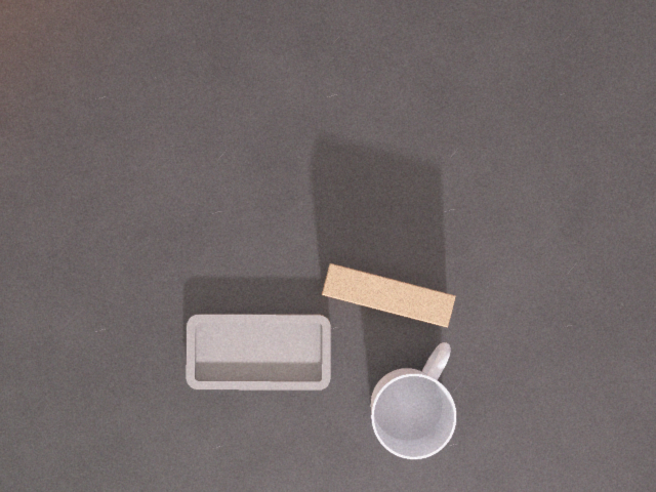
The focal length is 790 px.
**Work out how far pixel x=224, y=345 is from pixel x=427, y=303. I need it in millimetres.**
197 mm

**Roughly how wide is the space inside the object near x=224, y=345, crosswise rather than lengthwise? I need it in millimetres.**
55 mm

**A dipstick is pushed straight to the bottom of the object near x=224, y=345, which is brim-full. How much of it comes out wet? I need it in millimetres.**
8 mm

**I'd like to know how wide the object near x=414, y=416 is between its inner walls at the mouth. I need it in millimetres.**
71 mm

